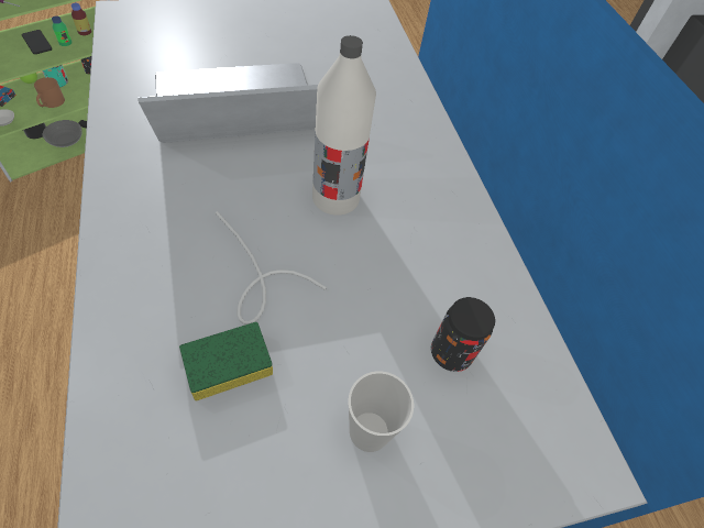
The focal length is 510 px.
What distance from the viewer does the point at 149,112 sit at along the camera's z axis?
32.76 inches

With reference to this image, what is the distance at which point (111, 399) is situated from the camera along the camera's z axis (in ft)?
2.278

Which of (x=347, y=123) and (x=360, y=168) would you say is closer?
(x=347, y=123)

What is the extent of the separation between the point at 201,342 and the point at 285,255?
0.214 m

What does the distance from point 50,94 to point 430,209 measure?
1769 mm

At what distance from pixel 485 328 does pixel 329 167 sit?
0.357m

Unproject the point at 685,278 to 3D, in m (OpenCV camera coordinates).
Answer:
(0.490, 0.022, 0.747)

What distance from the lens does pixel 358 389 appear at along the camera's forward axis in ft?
2.095

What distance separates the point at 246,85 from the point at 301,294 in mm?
529

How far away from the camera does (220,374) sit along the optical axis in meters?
0.692

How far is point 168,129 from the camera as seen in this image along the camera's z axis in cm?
92.0

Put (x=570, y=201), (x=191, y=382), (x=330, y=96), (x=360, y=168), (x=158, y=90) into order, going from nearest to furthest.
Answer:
(x=191, y=382) < (x=330, y=96) < (x=360, y=168) < (x=570, y=201) < (x=158, y=90)

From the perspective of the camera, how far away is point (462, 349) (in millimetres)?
700

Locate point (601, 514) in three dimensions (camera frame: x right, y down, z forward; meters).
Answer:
(0.328, 0.329, 0.670)

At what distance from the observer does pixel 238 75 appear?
1.106m

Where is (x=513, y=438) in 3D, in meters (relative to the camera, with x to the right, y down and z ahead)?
(0.227, 0.245, 0.717)

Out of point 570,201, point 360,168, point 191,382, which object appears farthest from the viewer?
point 570,201

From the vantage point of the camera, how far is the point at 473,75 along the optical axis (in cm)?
127.5

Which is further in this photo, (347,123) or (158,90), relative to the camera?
(158,90)

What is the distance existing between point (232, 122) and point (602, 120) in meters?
0.650

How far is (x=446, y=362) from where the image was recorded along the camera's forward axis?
74.6cm

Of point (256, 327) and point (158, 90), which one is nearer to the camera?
point (256, 327)

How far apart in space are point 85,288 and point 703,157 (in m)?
0.914
